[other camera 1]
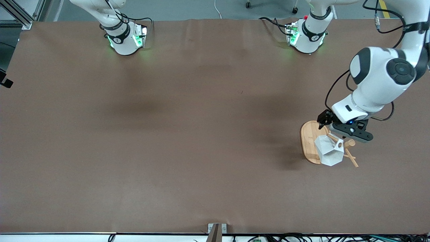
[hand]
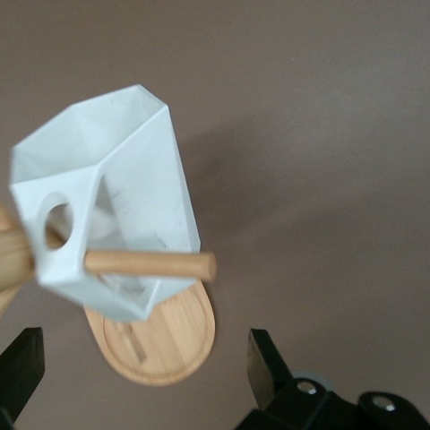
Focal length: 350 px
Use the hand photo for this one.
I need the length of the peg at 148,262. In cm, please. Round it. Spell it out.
five centimetres
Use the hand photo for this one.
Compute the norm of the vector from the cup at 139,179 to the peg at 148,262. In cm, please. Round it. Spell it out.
four centimetres
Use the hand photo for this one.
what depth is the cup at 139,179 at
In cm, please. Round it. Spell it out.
fifteen centimetres
